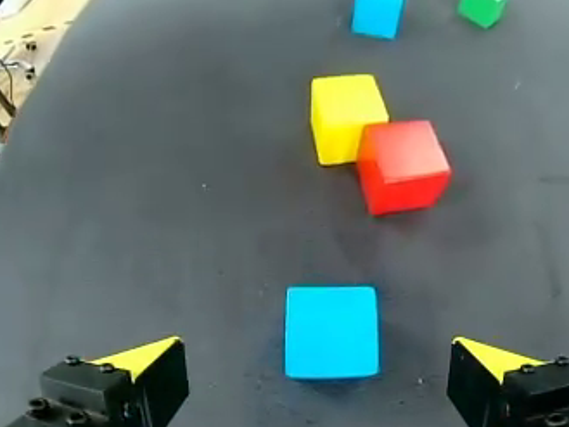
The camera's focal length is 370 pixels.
Prompt: Do you know how wide the blue cube at pixel x=329, y=318 is, in mm? Roughly is fine. Digits only.
Response: 29

Prompt: Which of the red cube at pixel x=402, y=163 and the blue cube at pixel x=329, y=318 is at the front, depth-wise?
Response: blue cube

Prompt: please estimate depth for the green cube at pixel x=483, y=2
Give it in mm. Roughly is fine. Digits only.
Response: 231

Prompt: Compute the norm of the vector from the green cube at pixel x=483, y=2 to the red cube at pixel x=402, y=163. Give it in mm. Roughly is fine. Digits only.
Response: 192

